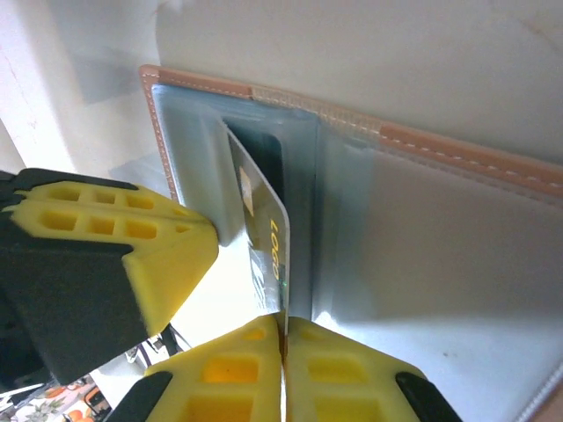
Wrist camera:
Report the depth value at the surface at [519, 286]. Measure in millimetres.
Approximately 72 millimeters.
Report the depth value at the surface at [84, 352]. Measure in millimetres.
Approximately 112 millimeters.
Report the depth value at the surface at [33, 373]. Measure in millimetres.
Approximately 118 millimeters.
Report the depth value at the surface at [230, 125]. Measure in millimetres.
Approximately 101 millimeters.
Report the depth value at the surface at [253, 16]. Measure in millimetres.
Approximately 89 millimeters.
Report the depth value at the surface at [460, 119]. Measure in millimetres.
Approximately 66 millimeters.
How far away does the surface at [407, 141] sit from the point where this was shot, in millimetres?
Approximately 75 millimeters.
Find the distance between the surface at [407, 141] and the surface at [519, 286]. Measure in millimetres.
Approximately 38 millimeters.
